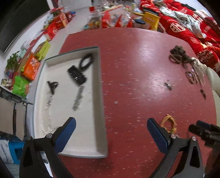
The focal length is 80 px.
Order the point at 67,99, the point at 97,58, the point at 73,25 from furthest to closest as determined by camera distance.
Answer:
the point at 73,25 → the point at 97,58 → the point at 67,99

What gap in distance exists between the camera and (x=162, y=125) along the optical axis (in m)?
0.167

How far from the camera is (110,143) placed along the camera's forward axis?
0.171 meters

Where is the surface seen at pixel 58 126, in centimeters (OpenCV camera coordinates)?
(-13.8, 8.6, 18.1)

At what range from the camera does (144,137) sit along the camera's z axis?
0.562 feet

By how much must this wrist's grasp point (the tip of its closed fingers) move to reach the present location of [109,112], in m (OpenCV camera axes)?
(-0.002, 0.010, 0.065)

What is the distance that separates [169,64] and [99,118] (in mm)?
297

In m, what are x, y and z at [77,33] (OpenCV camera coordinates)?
(-0.169, -0.309, 0.326)

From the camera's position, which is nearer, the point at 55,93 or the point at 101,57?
the point at 55,93

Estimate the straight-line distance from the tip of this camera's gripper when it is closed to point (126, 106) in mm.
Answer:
79

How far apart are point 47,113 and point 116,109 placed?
0.202m

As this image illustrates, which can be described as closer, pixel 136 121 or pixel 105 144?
pixel 105 144

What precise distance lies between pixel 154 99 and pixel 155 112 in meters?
0.033

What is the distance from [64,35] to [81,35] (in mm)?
1594

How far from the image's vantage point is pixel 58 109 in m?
0.196

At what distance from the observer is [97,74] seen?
0.746 feet

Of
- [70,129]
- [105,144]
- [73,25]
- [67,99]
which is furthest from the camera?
[73,25]

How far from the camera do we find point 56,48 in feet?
3.679

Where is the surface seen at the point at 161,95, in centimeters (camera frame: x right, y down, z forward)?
(14.2, 0.5, 20.5)

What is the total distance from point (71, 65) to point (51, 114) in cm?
16.3

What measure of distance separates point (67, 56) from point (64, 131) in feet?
0.830

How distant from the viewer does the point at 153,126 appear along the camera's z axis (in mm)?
84

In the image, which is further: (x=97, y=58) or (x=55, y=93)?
(x=97, y=58)

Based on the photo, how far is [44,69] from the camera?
0.227 metres

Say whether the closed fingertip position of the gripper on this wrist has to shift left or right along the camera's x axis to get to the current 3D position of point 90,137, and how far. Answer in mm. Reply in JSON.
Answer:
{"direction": "left", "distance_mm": 47}

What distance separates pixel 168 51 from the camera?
0.268m

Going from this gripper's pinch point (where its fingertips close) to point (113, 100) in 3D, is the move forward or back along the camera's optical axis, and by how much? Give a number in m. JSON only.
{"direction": "forward", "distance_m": 0.075}
